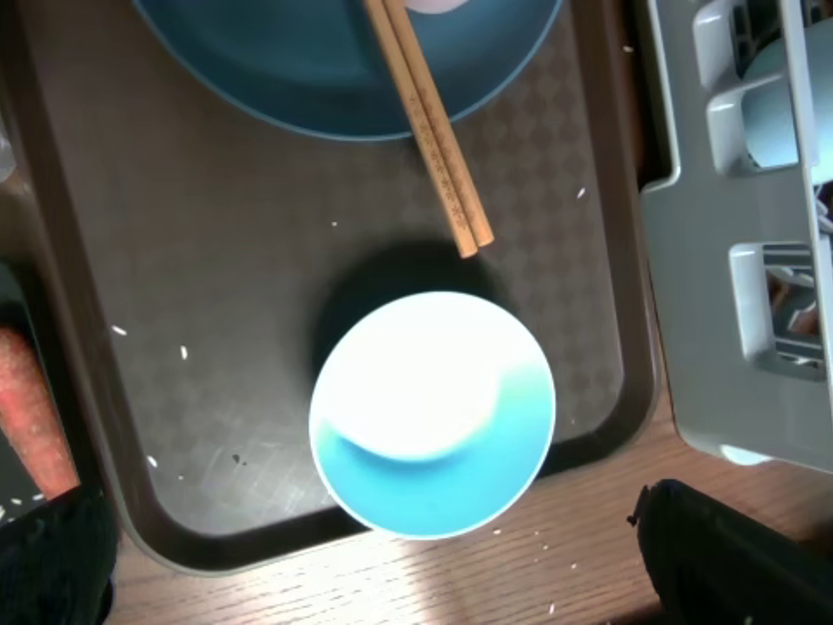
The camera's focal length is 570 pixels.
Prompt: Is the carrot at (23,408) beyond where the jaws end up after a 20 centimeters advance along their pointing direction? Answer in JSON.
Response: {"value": false}

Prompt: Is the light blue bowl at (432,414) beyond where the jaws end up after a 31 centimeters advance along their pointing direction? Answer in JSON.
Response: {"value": false}

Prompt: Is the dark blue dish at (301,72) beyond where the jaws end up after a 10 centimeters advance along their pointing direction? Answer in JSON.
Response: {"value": true}

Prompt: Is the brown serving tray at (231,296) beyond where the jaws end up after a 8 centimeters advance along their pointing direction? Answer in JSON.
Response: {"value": true}

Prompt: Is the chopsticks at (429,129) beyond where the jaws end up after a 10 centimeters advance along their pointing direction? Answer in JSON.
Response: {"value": true}

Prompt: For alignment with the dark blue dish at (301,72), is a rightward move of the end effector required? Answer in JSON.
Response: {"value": false}

